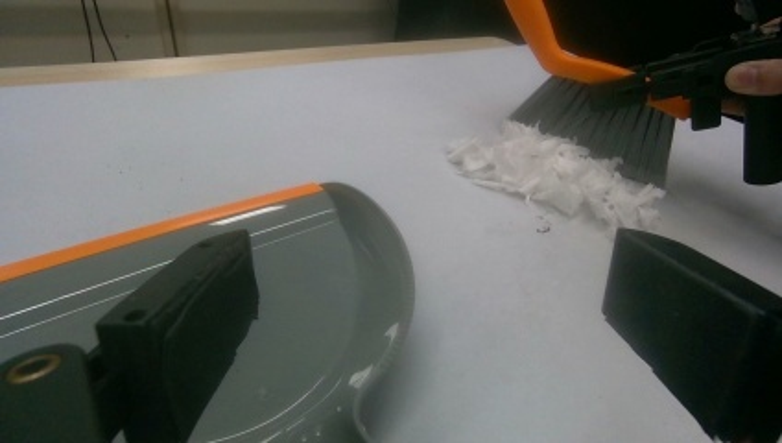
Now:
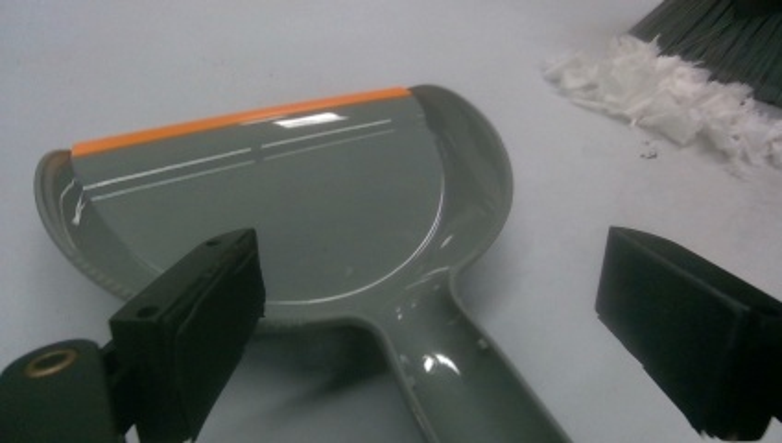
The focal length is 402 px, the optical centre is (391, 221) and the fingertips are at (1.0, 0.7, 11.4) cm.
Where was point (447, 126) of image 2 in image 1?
[356, 222]
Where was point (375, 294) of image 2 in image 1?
[284, 423]
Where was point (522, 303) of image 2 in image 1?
[435, 400]
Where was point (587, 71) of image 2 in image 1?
[484, 154]
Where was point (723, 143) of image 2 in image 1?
[601, 212]
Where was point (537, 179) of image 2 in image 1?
[445, 266]
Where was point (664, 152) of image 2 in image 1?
[556, 224]
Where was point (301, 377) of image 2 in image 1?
out of view
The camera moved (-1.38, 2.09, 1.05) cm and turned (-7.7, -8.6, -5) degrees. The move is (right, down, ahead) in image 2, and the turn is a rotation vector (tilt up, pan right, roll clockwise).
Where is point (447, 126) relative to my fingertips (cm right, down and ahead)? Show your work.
Same point in image 1: (356, 222)
Lens distortion: small
Without the rotation = (356, 222) rotated by (7.7, 8.6, 5) degrees = (419, 167)
Shift in y = 167 - 126 = 41 px
Pixels from centre = 167 - 221 = -54 px
Depth = (focal length * move down - pixels from centre * move ahead) / shift = (402 * 2.09 - (-54) * 1.05) / 41 = (840.18 - (-56.7)) / 41 = 896.88 / 41 = 21.9 cm
Right of the camera = (x - centre x) * depth / focal length = (447 - 391) * 21.9 / 402 = 3.1 cm
Down from the camera = (y - centre y) * depth / focal length = (126 - 221) * 21.9 / 402 = -5.2 cm
From the fingertips = (right, down, depth) - fingertips = (3.1, -5.2, 21.9) - (1.0, 0.7, 11.4) = (2.1, -5.9, 10.5) cm
Between the fingers? no
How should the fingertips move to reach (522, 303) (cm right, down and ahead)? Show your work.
Same point in image 1: (435, 400)
Lens distortion: small
Without the rotation = (435, 400) rotated by (7.7, 8.6, 5) degrees = (480, 348)
Shift in y = 348 - 303 = 45 px
Pixels from centre = 348 - 221 = 127 px
Depth = (focal length * move down - pixels from centre * move ahead) / shift = (402 * 2.09 - 127 * 1.05) / 45 = (840.18 - 133.35) / 45 = 706.83 / 45 = 15.7 cm
Right of the camera = (x - centre x) * depth / focal length = (522 - 391) * 15.7 / 402 = 5.1 cm
Down from the camera = (y - centre y) * depth / focal length = (303 - 221) * 15.7 / 402 = 3.2 cm
From the fingertips = (right, down, depth) - fingertips = (5.1, 3.2, 15.7) - (1.0, 0.7, 11.4) = (4.1, 2.5, 4.3) cm
Between the fingers? no
